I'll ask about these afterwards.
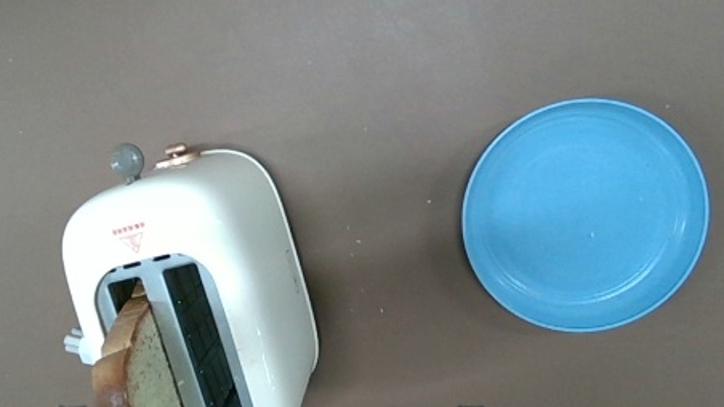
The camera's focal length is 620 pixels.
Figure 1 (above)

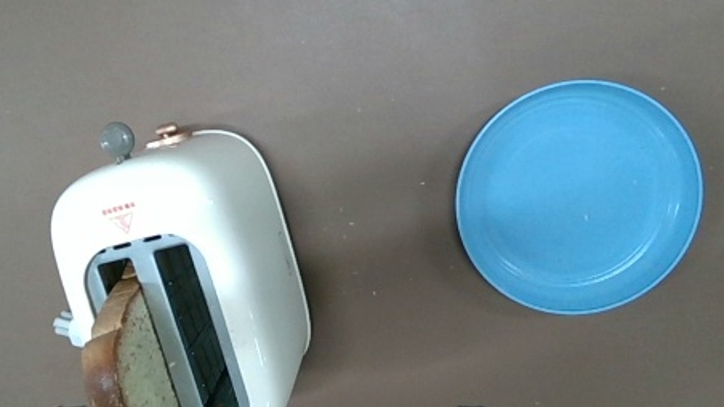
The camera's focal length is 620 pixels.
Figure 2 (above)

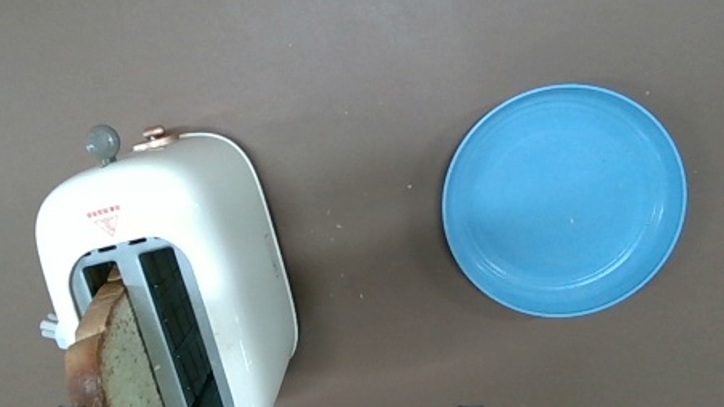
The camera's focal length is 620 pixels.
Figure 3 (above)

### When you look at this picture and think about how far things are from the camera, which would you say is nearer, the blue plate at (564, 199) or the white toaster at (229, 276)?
the white toaster

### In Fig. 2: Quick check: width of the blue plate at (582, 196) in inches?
7.9 inches

